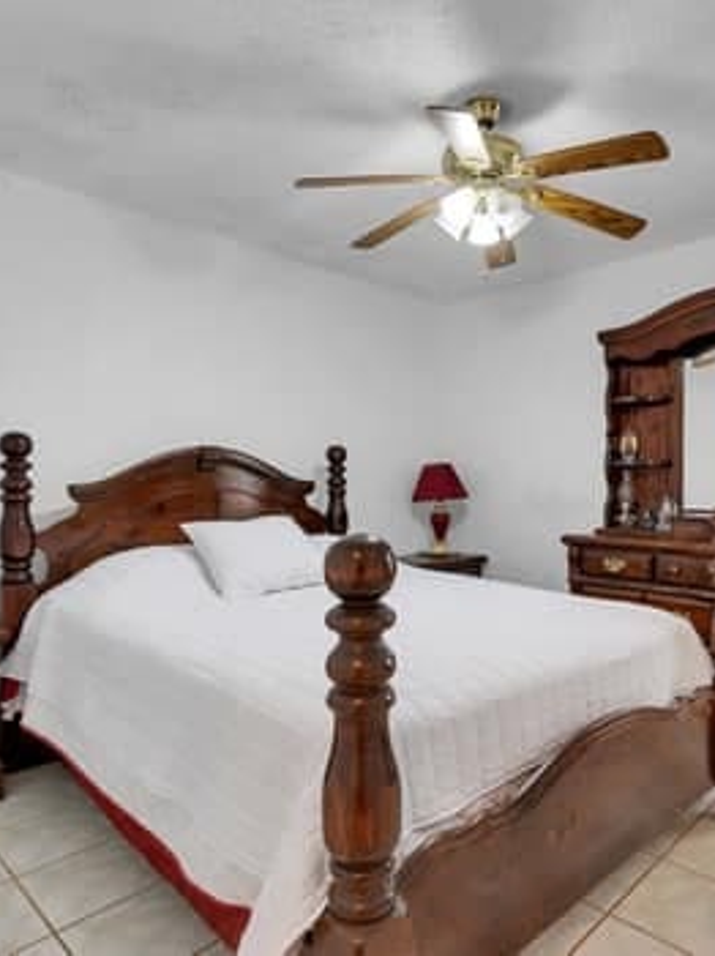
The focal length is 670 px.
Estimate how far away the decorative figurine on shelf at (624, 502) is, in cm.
383.6
